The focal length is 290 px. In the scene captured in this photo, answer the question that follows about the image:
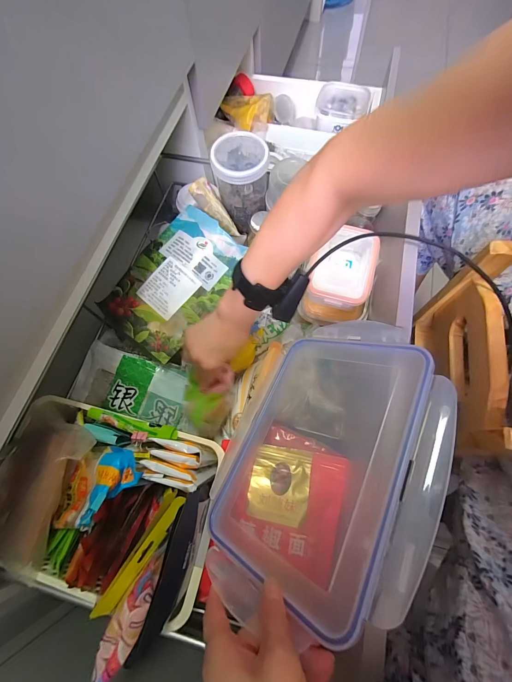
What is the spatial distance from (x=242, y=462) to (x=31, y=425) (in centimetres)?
30.9

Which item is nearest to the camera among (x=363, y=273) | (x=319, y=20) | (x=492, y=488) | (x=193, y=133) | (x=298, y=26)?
(x=492, y=488)

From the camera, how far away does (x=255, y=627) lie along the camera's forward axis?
22.9 centimetres

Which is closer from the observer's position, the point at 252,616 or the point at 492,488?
the point at 252,616

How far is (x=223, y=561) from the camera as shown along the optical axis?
0.281m

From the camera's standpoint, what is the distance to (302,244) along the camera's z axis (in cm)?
30.4

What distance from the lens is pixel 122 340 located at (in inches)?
21.51

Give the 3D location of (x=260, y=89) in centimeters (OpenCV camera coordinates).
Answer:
(1.2, -66.5, 77.7)

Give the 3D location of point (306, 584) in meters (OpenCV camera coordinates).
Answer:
(0.041, 0.198, 0.239)

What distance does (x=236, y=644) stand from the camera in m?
0.200

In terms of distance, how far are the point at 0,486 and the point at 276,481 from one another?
36.0 cm

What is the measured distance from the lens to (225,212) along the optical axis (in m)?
0.547

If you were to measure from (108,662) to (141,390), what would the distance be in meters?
0.321

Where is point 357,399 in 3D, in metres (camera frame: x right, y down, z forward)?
(0.146, 0.085, 0.426)

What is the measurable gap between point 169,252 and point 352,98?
64.0 centimetres

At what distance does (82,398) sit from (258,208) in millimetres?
473

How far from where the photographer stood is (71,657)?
35.6cm

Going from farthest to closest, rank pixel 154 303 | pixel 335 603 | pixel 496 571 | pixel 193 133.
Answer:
1. pixel 193 133
2. pixel 154 303
3. pixel 496 571
4. pixel 335 603

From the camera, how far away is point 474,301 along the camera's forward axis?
35.9 centimetres

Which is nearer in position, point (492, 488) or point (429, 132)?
point (429, 132)

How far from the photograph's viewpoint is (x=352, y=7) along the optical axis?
4.521 ft

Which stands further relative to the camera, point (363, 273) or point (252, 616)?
point (363, 273)

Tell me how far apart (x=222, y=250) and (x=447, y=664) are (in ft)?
1.841
